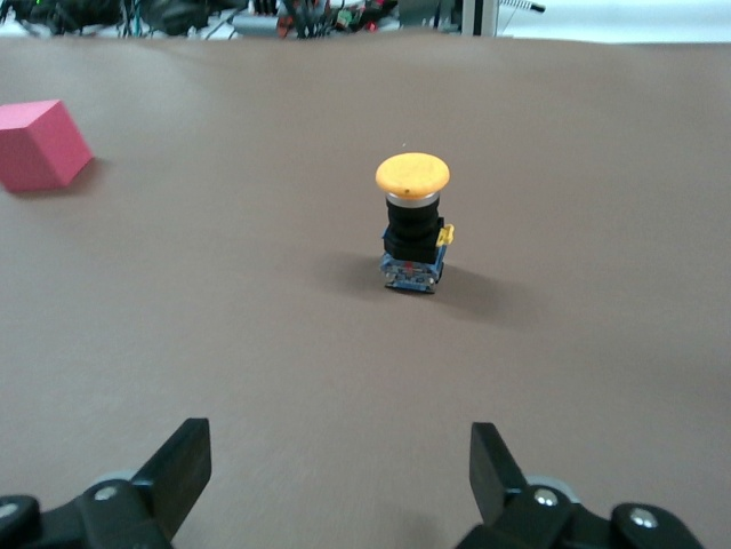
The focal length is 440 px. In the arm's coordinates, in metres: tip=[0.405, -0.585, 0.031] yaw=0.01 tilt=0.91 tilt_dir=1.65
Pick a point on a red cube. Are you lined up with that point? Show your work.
Red cube: at (43, 151)
Going straight down, the gripper lands at: (353, 487)
Gap right in the picture ≈ -0.273 m
Gap up in the picture ≈ 0.281 m
Picture right, in the arm's axes = (cos(yaw), sin(yaw)) = (cos(0.01), sin(0.01)) = (1.000, 0.010)
Picture up, in the arm's axes = (-sin(yaw), cos(yaw)) = (-0.010, 1.000)
Move = gap right · picture right + gap up · picture up = -0.273 · (1.000, 0.010) + 0.281 · (-0.010, 1.000) = (-0.276, 0.278) m
New position = tip + move = (0.405, -0.585) + (-0.276, 0.278) = (0.129, -0.307) m
Distance to move = √((-0.276)² + 0.278²) = 0.392 m
Lined up (within 0.02 m)? 0.392 ≥ 0.02, so no
